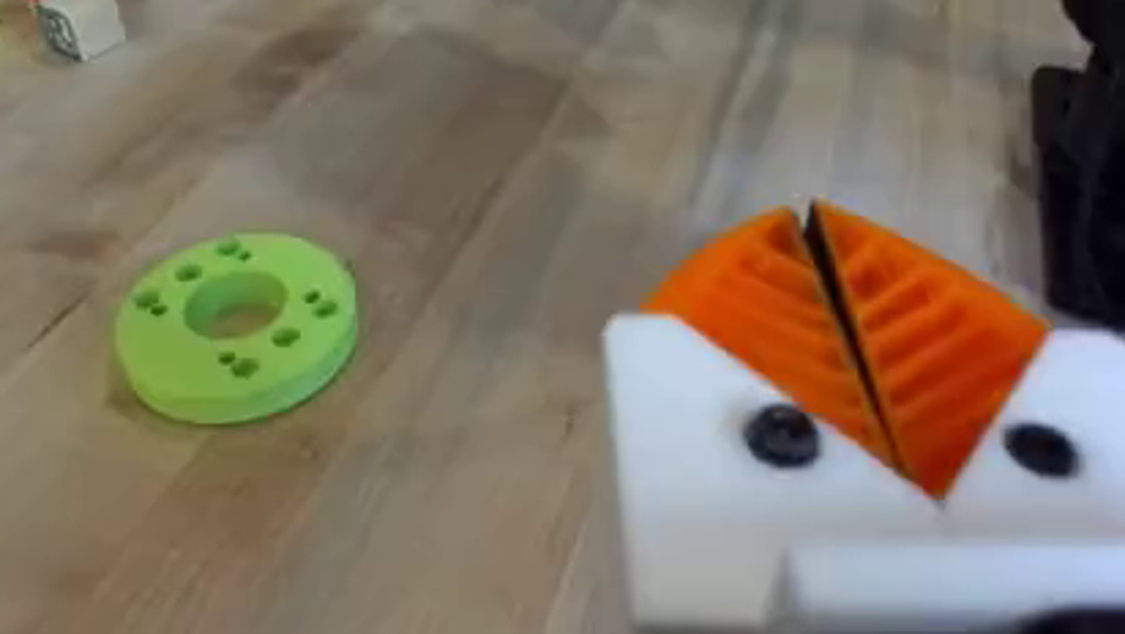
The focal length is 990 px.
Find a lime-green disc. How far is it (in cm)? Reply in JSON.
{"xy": [236, 329], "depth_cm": 39.1}
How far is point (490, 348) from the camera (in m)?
0.391
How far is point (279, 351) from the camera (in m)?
0.363
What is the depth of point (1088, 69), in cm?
43.5
